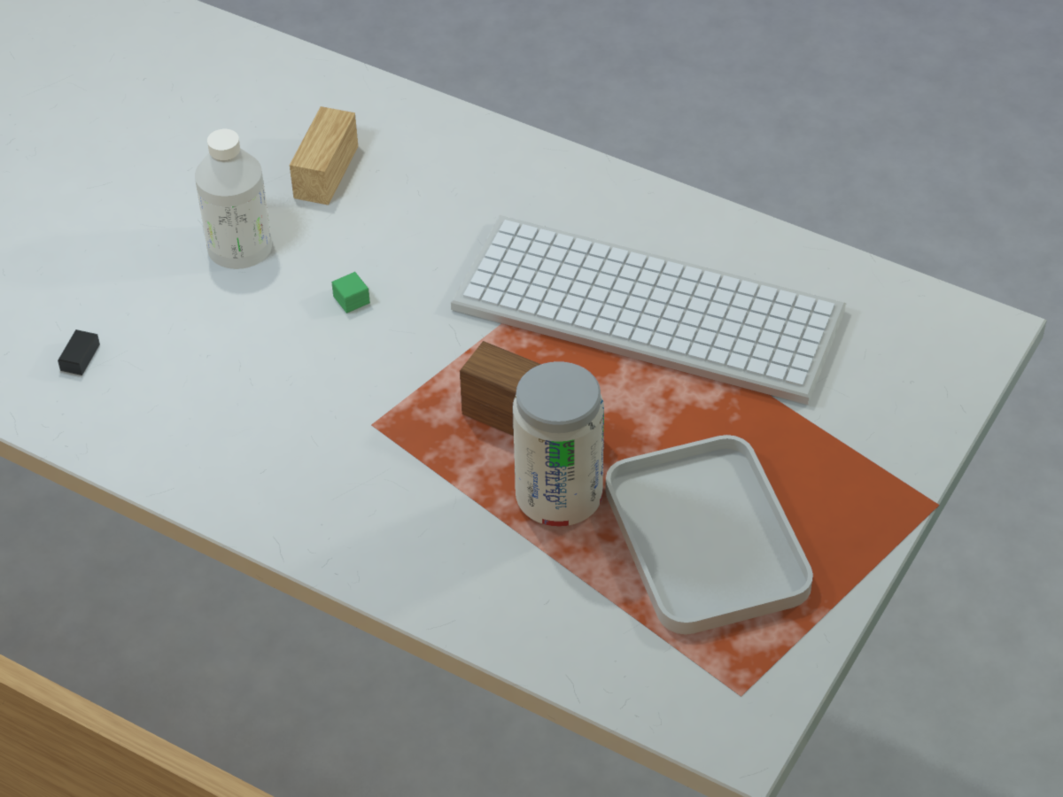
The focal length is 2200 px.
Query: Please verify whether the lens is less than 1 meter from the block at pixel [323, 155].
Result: no
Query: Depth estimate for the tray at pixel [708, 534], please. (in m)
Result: 1.94
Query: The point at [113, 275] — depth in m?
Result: 2.17
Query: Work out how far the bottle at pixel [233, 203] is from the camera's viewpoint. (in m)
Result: 2.11
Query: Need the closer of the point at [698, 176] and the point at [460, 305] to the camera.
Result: point at [460, 305]
